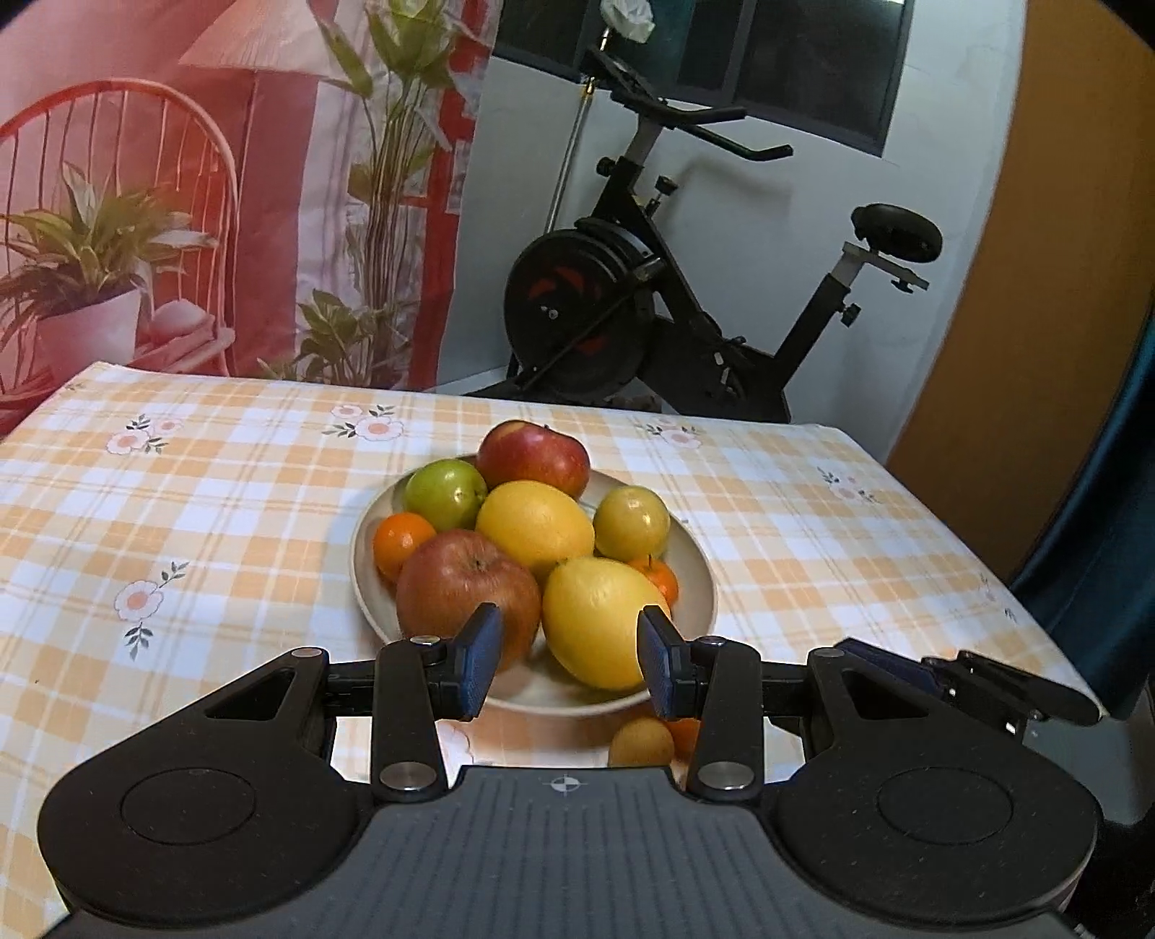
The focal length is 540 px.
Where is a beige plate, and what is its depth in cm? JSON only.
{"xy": [535, 686], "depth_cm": 24.1}
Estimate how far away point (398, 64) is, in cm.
60.9
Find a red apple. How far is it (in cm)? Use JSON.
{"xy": [459, 568], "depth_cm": 21.7}
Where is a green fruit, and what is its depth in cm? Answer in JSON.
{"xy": [447, 490], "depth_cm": 28.6}
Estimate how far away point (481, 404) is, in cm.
47.8
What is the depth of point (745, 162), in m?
1.21
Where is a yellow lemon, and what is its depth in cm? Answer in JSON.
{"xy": [595, 598], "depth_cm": 22.4}
